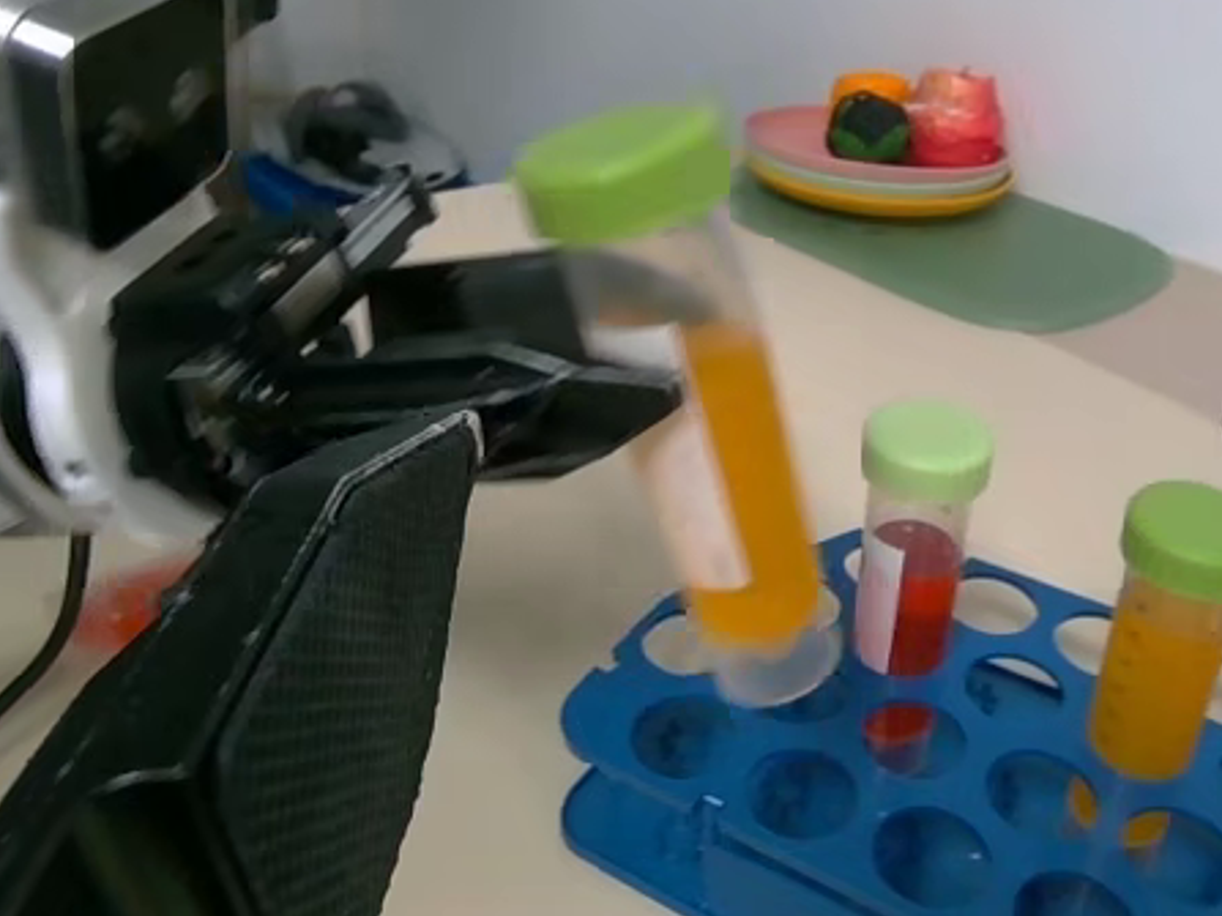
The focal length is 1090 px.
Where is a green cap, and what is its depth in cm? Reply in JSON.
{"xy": [638, 170], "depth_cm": 16.5}
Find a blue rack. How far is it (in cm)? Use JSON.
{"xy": [922, 876], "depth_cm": 25.2}
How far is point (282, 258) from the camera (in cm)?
19.9
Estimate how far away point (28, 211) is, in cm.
17.6
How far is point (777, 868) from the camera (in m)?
0.255
